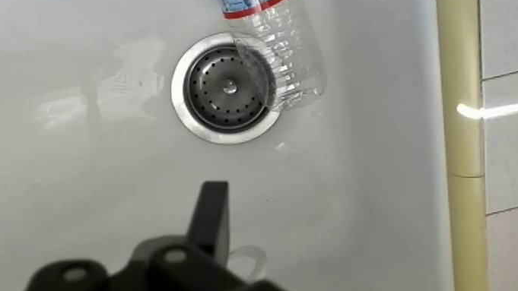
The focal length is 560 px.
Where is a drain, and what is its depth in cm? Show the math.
Pixel: (224, 112)
Edges: (209, 37), (235, 143)
Size in the image = √((235 - 209)² + (143 - 37)²) = 109 px
Actual size ≈ 9.9 cm
Distance from the camera = focal length · actual size / size in the image = 560 · 9.9 / 109 = 50.9 cm
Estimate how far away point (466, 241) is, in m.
0.501
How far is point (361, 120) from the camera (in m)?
0.497
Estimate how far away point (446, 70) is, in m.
0.436
